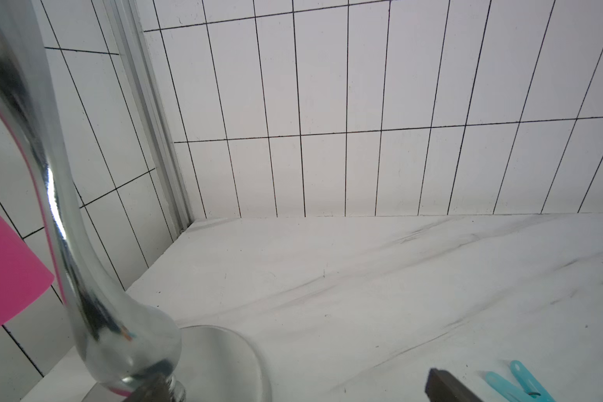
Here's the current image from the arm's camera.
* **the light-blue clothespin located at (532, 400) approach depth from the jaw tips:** 2.2 inches
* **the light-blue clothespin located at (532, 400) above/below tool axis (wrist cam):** Down by 3.9 inches
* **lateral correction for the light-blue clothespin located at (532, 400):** Right
